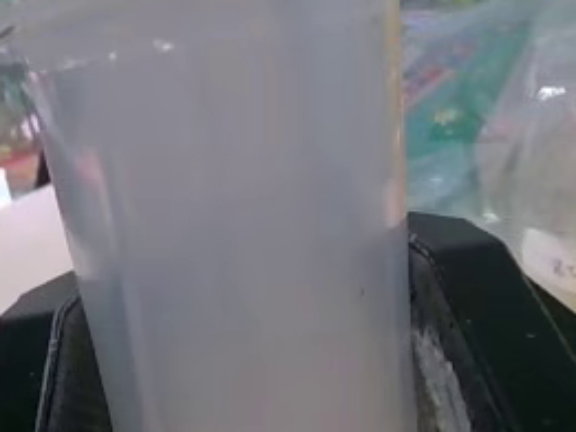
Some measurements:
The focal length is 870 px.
pixel (x=58, y=139) z distance from camera: 76 mm
distance camera to pixel (x=307, y=69): 72 mm
distance from the syringe located at (x=224, y=162) to pixel (x=146, y=355): 20 mm
